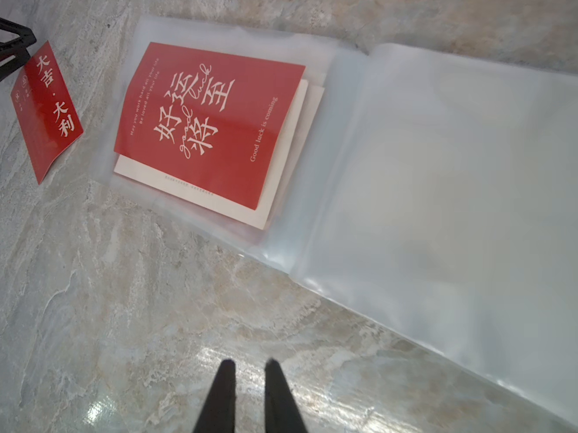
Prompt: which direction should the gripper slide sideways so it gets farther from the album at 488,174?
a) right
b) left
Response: b

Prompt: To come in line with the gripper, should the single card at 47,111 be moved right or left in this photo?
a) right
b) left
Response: a

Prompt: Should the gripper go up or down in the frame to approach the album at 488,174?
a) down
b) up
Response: b

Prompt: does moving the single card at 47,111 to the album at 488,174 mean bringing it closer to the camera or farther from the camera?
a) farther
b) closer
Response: b

